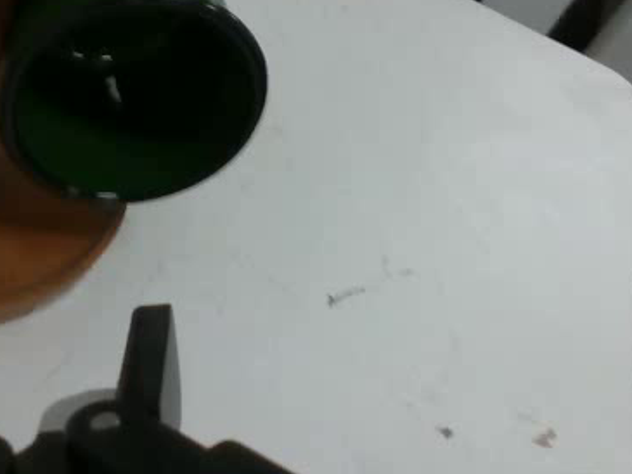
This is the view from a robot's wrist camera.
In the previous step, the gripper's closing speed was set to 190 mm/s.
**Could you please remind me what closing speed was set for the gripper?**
190 mm/s

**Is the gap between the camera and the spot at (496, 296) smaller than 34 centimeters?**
Nope.

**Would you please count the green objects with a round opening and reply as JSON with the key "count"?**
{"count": 1}

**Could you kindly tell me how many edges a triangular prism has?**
A triangular prism has nine edges.

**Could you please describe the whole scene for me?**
The view looks down on a white surface with a few dark scuffs and brownish marks. At the upper left is a dark green, glossy object with a round opening, overlapping a rounded orange-brown object. Part of a black gripper shows at the bottom left.

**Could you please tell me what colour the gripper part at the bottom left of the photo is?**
The gripper part is black.

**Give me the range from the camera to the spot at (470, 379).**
Approximately 45.2 centimeters.

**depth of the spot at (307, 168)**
49.1 centimeters from the camera.

